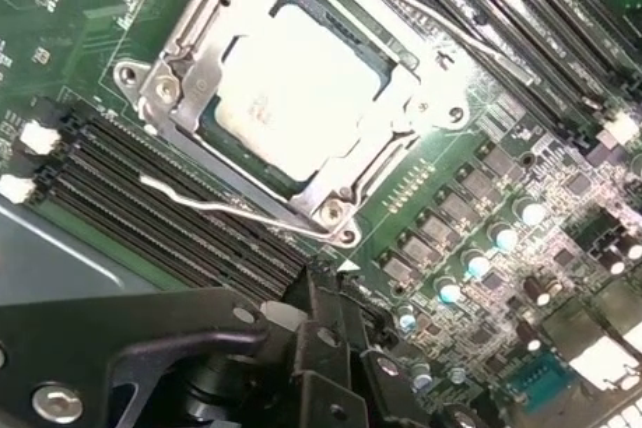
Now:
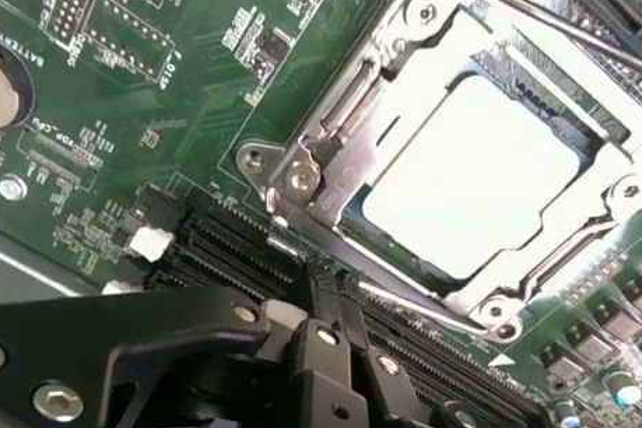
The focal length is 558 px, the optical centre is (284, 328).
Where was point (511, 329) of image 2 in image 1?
[351, 235]
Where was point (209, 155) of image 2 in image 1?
[91, 72]
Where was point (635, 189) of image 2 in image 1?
[426, 105]
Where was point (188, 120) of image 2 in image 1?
[72, 40]
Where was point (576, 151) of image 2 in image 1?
[378, 72]
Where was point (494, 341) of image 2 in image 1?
[339, 247]
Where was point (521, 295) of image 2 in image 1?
[353, 201]
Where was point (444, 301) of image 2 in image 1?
[290, 204]
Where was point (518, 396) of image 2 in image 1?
[365, 300]
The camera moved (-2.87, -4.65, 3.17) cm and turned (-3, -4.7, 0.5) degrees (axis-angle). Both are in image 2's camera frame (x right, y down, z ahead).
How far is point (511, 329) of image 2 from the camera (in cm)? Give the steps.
In image 1: (351, 235)
Lens distortion: small
Corrected for the turn = (351, 235) rotated by (3, 4.7, -0.5) degrees = (398, 202)
Disparity in y = 202 - 329 = -127 px
Pixels from centre = 202 - 328 = -126 px
Depth = (focal length * move down - pixels from centre * move ahead) / disparity = (558 * (-4.65) - (-126) * 3.17) / (-127) = (-2594.7 - (-399.42)) / (-127) = -2195.28 / (-127) = 17.3 cm
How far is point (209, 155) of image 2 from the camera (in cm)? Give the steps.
In image 1: (91, 72)
Lens distortion: small
Corrected for the turn = (91, 72) rotated by (3, 4.7, -0.5) degrees = (134, 44)
Disparity in y = 44 - 155 = -111 px
Pixels from centre = 44 - 328 = -284 px
Depth = (focal length * move down - pixels from centre * move ahead) / disparity = (558 * (-4.65) - (-284) * 3.17) / (-111) = (-2594.7 - (-900.28)) / (-111) = -1694.42 / (-111) = 15.3 cm
